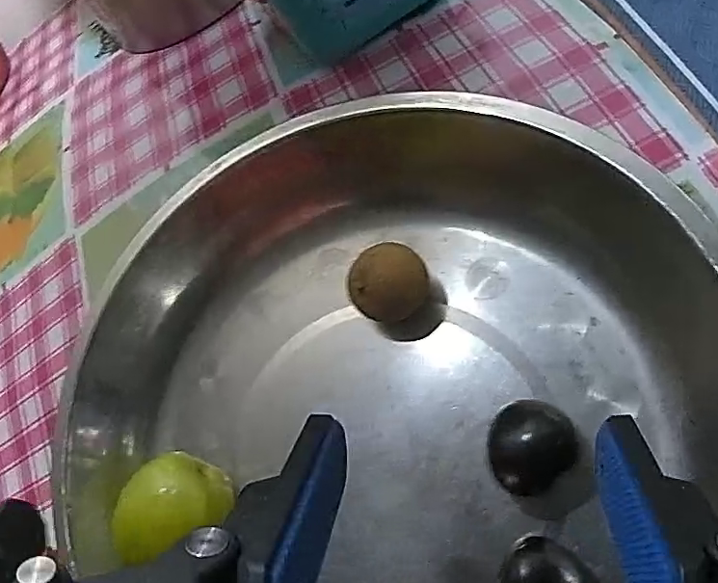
**Question:** What's the z-distance of point (568, 18) from the camera? I need it in cm.
**Answer:** 21 centimeters

**Question:** In terms of distance to the camera, which is greater: point (146, 258) or point (516, 463)?
**Answer:** point (146, 258)

**Question:** What's the z-distance of the small brown fruit at (387, 281) from the camera? I need it in cm.
**Answer:** 18 centimeters

**Question:** Tell me which of point (153, 232) and point (616, 457) is more distant from the lens.
**Answer:** point (153, 232)

**Question:** Looking at this photo, what's the depth of point (186, 472)? I need it in cm.
**Answer:** 17 centimeters

**Question:** how far between point (616, 457) and the small brown fruit at (387, 281)
I need it in cm.
**Answer:** 10 centimeters

**Question:** Need depth of point (440, 325) from the camera. I need it in cm.
**Answer:** 19 centimeters

